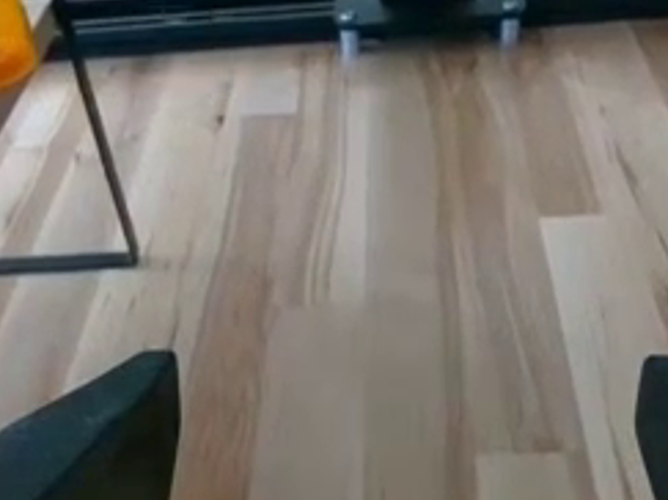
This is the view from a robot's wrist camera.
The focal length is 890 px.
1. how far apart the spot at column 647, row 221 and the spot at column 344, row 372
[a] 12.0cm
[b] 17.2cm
b
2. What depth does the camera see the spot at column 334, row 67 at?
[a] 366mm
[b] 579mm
b
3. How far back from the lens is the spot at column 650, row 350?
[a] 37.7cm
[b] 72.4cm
a
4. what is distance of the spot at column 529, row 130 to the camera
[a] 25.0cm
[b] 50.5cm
b
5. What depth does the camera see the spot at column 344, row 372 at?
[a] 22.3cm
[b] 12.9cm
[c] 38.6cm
c
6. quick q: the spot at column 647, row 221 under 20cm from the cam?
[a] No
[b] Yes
a
